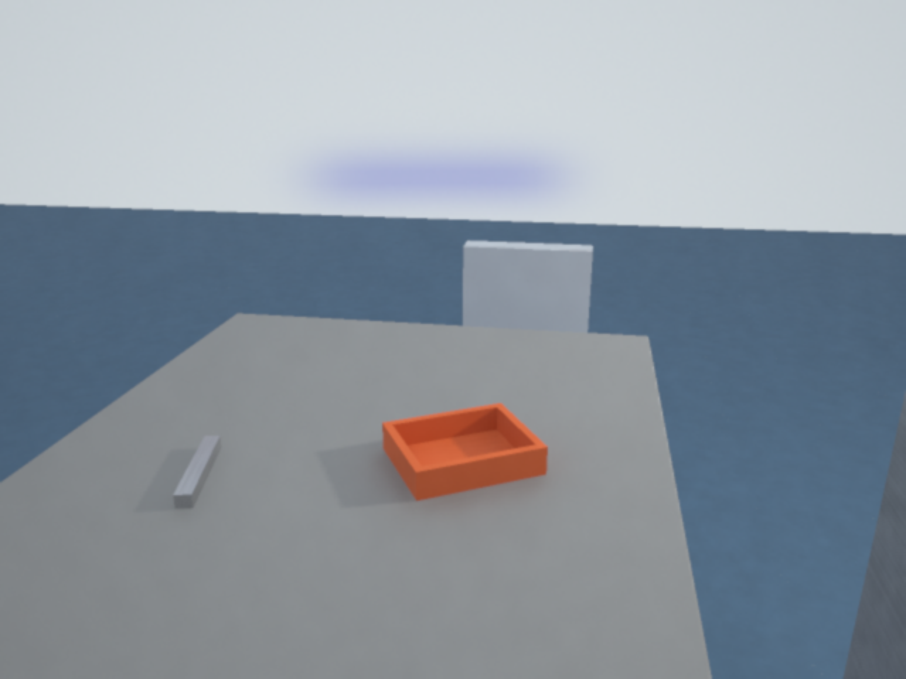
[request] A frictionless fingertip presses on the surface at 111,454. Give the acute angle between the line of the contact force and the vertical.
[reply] 0 deg
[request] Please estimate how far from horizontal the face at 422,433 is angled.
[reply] 90 deg
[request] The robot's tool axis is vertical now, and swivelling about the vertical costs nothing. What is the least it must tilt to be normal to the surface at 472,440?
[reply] 2 deg
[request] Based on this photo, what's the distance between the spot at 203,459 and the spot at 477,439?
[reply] 24.7 centimetres
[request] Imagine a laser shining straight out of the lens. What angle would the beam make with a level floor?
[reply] 20 deg
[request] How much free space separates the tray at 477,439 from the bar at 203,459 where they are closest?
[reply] 15.0 centimetres
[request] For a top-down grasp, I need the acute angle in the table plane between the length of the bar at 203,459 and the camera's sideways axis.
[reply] 87 deg
